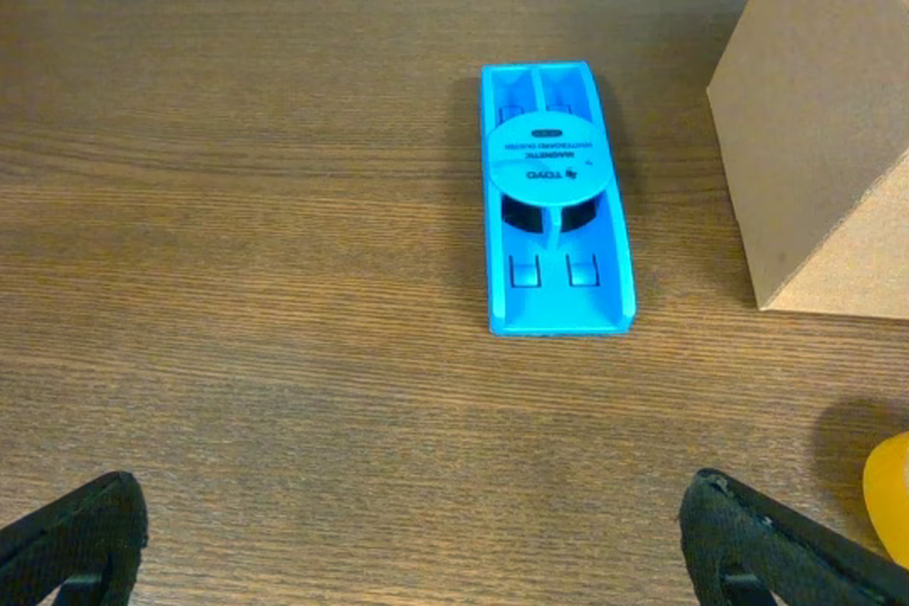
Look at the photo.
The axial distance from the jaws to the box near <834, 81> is five inches.
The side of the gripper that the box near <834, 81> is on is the right.
